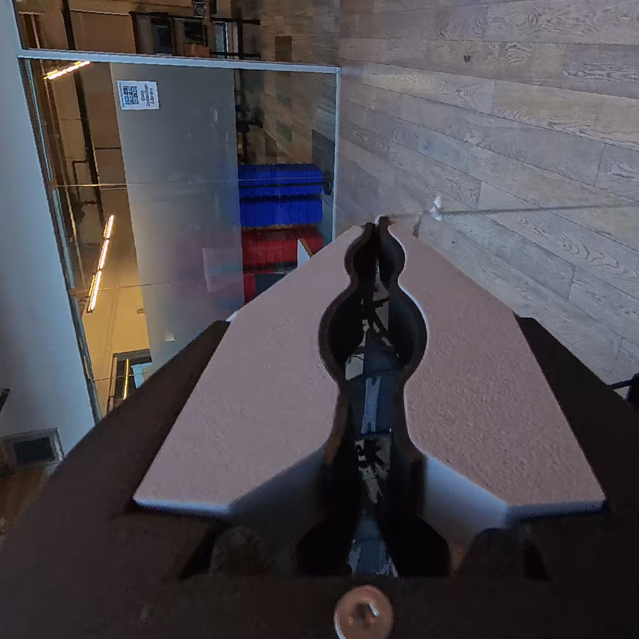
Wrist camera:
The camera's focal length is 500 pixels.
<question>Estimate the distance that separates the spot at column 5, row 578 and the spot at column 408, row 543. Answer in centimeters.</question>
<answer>Around 237.4 centimeters.</answer>
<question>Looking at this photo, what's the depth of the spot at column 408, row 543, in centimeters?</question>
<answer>221.1 centimeters.</answer>
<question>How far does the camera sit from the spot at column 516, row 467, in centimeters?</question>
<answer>6.8 centimeters or so.</answer>
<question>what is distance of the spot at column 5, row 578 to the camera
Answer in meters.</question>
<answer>Roughly 0.066 meters from the viewpoint.</answer>
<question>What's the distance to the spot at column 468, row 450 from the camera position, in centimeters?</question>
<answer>I'd say 7.1 centimeters.</answer>
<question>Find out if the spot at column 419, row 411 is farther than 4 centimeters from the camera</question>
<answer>Yes.</answer>
